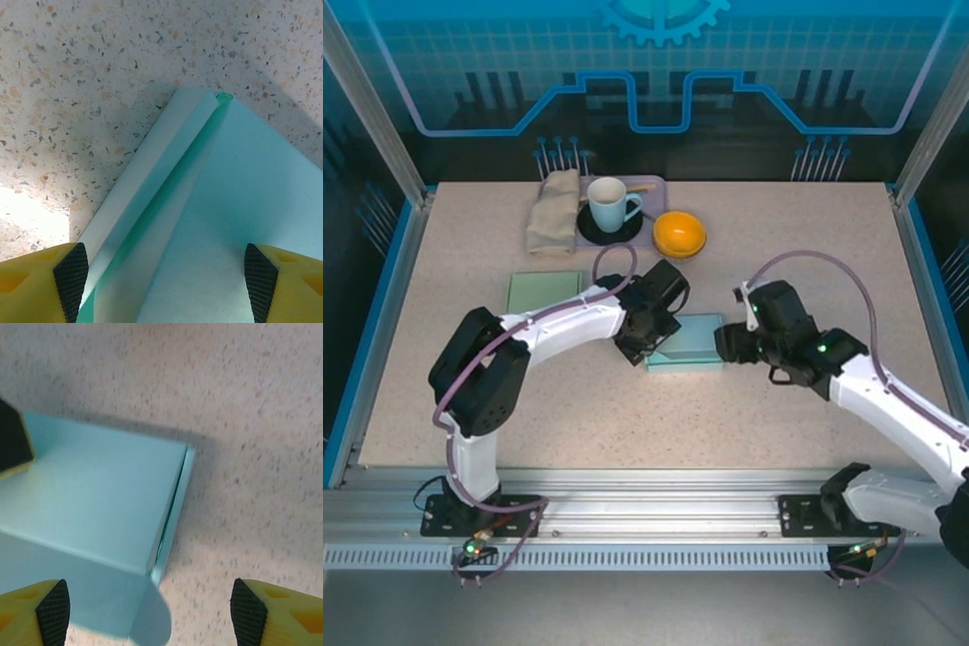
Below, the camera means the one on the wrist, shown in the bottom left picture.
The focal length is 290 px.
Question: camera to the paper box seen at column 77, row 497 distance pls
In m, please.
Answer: 0.19

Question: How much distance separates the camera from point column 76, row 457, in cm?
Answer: 21

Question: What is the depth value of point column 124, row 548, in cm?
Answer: 18

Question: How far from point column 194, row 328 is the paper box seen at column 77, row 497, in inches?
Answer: 8

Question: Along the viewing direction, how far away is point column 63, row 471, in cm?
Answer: 20

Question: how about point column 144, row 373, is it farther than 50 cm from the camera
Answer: No

